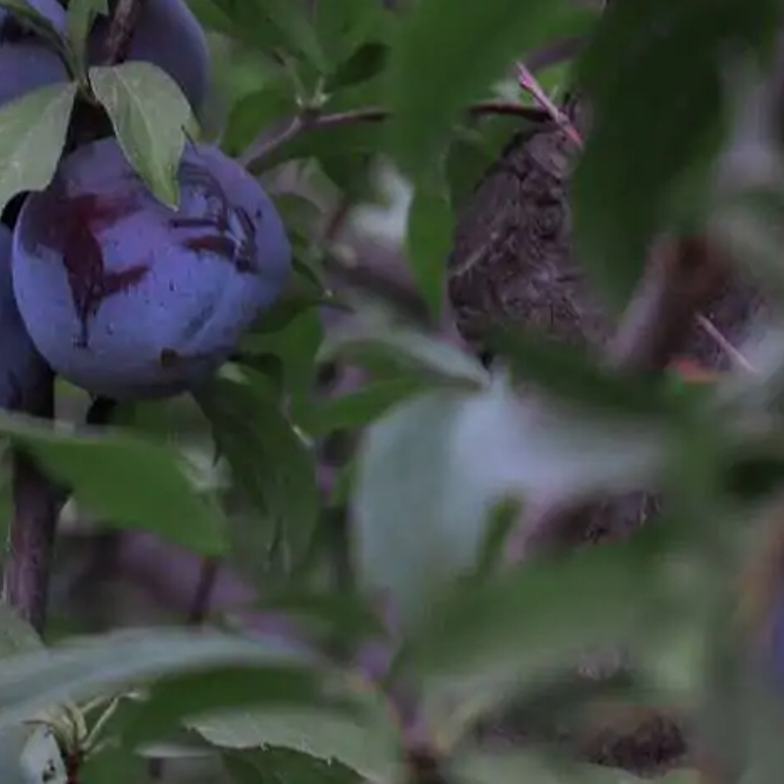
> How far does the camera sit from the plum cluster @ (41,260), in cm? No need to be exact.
50 cm
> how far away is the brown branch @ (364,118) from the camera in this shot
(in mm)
572 mm
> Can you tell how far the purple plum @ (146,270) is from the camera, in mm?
494 mm
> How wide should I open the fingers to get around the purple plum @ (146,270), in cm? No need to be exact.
4 cm
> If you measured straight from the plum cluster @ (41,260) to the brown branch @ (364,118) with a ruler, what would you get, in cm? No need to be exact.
10 cm
